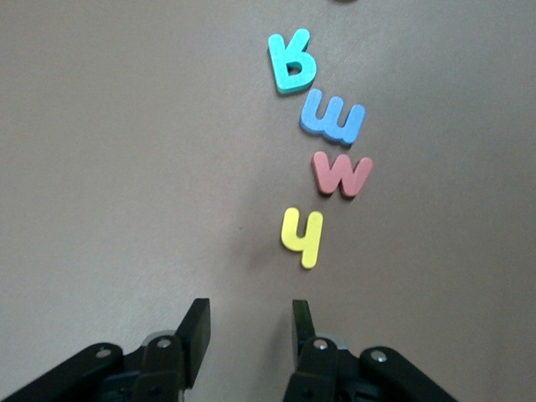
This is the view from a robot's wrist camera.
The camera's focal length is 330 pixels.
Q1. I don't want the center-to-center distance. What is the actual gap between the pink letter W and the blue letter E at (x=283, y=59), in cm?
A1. 4 centimetres

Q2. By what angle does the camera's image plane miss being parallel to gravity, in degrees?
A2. 89°

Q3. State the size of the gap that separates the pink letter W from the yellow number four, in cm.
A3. 1 centimetre

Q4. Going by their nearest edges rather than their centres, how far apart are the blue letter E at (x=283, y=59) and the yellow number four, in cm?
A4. 7 centimetres

